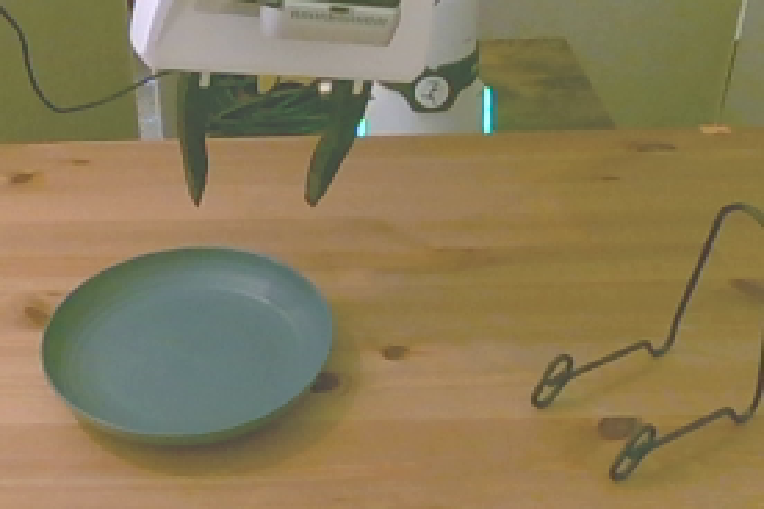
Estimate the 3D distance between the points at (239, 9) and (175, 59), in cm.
5.0
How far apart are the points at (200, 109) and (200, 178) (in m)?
0.050
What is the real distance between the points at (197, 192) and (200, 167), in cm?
1.8
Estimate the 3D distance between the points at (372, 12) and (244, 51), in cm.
8.9
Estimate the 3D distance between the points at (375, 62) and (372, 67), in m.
0.004
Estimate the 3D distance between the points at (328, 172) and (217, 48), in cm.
13.2
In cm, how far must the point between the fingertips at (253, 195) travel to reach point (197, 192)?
4.7
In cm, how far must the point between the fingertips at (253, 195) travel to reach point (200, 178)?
4.9
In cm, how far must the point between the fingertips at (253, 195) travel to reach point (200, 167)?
5.4
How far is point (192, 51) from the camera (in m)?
0.671
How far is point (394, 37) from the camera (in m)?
0.714
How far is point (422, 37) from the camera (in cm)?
72.1
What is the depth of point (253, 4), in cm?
67.3
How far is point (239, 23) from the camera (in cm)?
67.3
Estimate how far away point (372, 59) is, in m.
0.717
